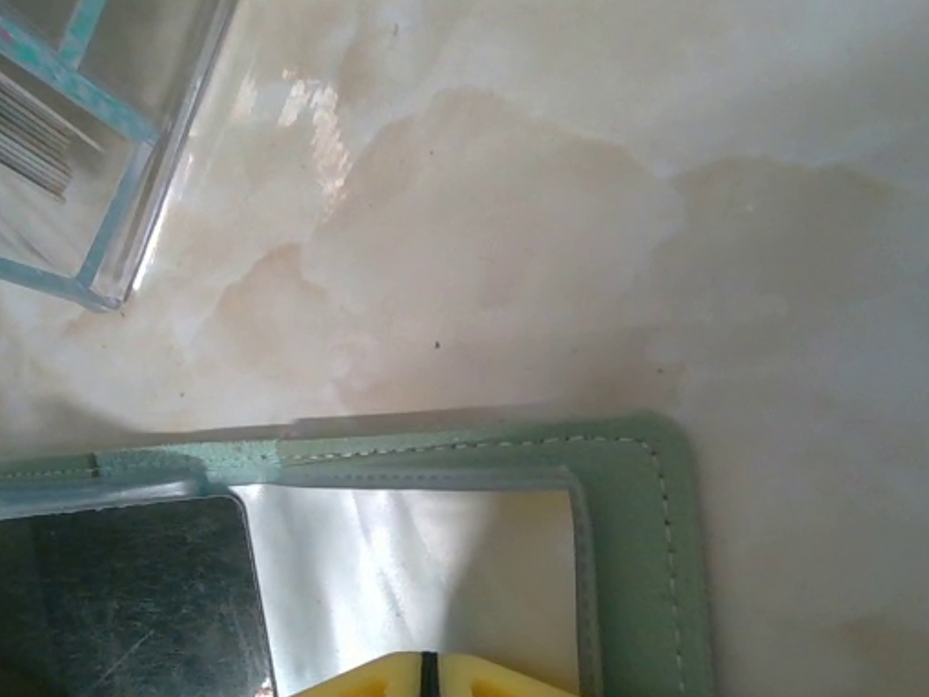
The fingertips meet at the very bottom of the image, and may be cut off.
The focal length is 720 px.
how do i move the hand so it points straight at the card holder at (649, 557), left/right and up/down
In mm, please. Roughly is fine.
=> right 25 mm, up 22 mm
